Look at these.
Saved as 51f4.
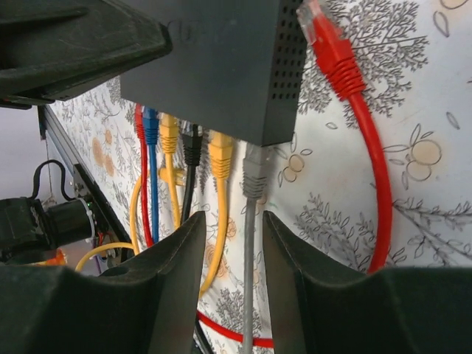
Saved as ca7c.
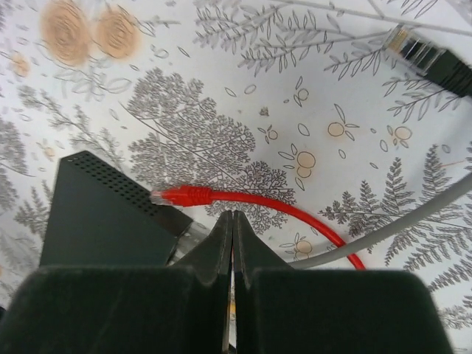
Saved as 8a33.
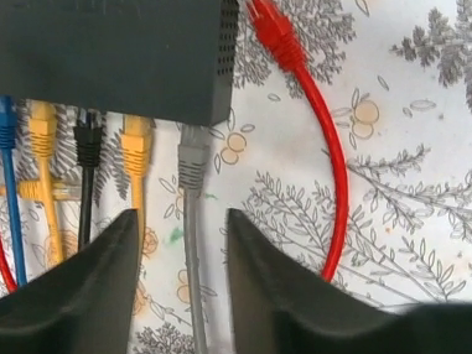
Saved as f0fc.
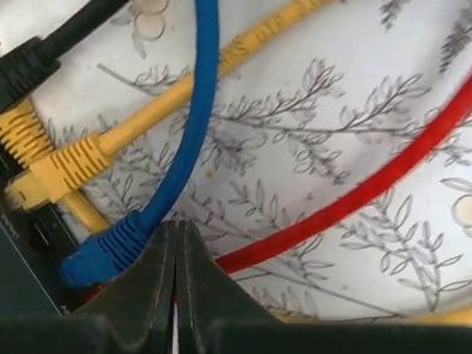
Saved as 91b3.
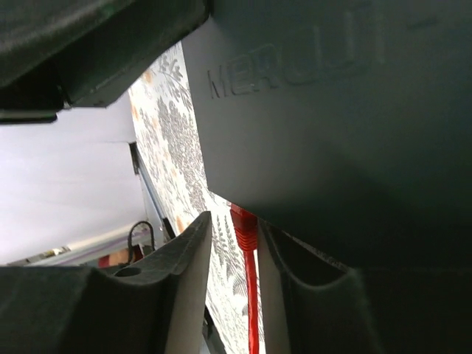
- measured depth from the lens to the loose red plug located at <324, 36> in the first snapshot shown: 0.115 m
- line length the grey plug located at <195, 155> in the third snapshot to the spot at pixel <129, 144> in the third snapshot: 0.036 m
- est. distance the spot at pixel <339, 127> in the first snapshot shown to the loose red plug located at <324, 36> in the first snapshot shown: 0.039 m
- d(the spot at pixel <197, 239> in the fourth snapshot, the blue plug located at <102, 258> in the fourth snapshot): 0.037 m
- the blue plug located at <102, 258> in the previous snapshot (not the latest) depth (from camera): 0.147 m
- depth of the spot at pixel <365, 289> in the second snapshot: 0.032 m
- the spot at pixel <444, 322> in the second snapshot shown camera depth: 0.180 m
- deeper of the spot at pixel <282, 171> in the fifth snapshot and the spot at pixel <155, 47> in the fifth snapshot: the spot at pixel <155, 47> in the fifth snapshot
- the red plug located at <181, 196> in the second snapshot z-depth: 0.197 m
